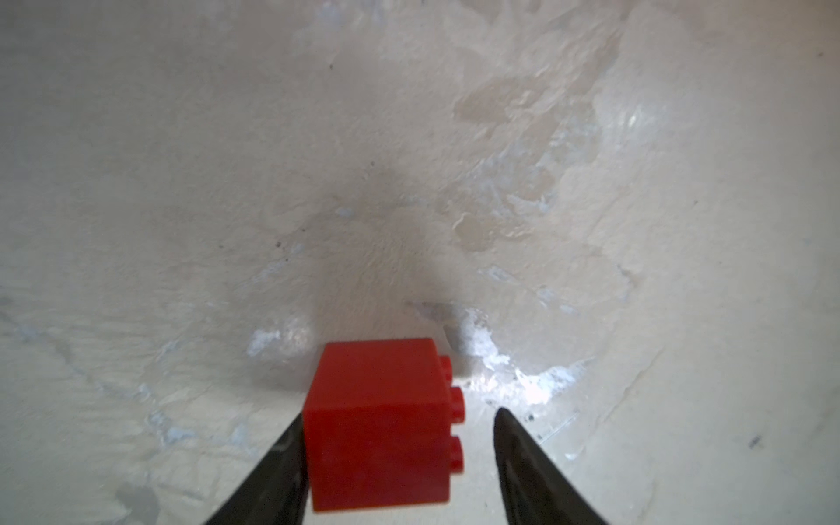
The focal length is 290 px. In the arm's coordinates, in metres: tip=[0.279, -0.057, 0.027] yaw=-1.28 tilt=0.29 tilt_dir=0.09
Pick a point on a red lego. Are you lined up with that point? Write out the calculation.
Red lego: at (383, 405)
Spot straight below the gripper: (401, 423)
Offset right in the image ≈ -0.006 m
Offset up in the image ≈ 0.018 m
Image right, in the arm's axes = (cos(yaw), sin(yaw)) = (cos(-1.28), sin(-1.28)) = (0.287, -0.958)
Image up, in the arm's axes = (-sin(yaw), cos(yaw)) = (0.958, 0.287)
Move = offset right × image right + offset up × image up = -0.006 × (0.287, -0.958) + 0.018 × (0.958, 0.287) = (0.016, 0.011) m
Target = tip + move = (0.279, -0.057) + (0.016, 0.011) = (0.295, -0.046) m
Length of the move = √(0.016² + 0.011²) = 0.019 m
Lined up (within 0.02 m)? 0.019 < 0.02, so yes
